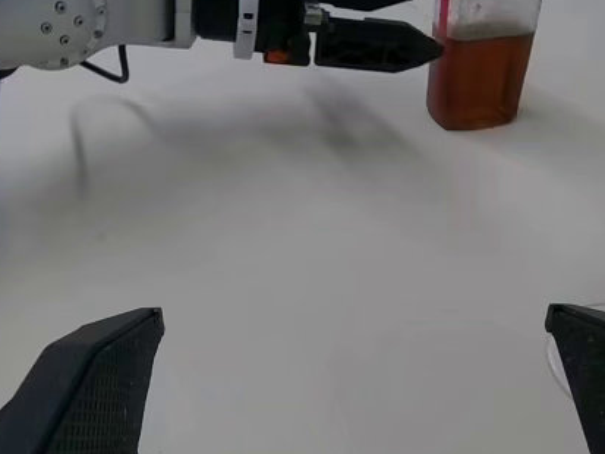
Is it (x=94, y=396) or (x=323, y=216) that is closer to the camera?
(x=94, y=396)

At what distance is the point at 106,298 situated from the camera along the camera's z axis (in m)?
0.263

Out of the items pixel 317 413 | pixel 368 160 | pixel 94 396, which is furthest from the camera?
pixel 368 160

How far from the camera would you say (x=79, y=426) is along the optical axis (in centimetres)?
6.6

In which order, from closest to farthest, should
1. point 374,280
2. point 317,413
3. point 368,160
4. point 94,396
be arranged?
point 94,396, point 317,413, point 374,280, point 368,160

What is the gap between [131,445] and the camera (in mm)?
82

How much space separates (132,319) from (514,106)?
32.6cm

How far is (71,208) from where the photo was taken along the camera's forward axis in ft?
1.054

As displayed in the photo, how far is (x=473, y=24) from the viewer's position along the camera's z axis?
1.076 ft

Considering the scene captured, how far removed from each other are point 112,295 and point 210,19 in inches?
6.44

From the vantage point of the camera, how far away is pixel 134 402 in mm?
85

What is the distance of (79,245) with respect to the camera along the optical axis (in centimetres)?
29.6

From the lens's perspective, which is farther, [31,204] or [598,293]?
[31,204]

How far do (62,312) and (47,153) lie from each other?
15.2 centimetres

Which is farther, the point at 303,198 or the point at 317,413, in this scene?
the point at 303,198

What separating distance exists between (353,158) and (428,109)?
7.1 cm

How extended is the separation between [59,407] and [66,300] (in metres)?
0.218

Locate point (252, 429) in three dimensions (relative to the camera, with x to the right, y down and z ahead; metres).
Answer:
(-0.018, 0.073, 0.202)

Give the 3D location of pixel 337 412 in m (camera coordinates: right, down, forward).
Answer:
(0.013, 0.067, 0.206)

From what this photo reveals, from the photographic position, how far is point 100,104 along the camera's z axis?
41.9cm

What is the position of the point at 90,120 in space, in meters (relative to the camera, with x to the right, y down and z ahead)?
(-0.146, -0.073, 0.402)

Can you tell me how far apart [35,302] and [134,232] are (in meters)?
0.060

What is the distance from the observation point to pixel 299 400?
21.1 cm
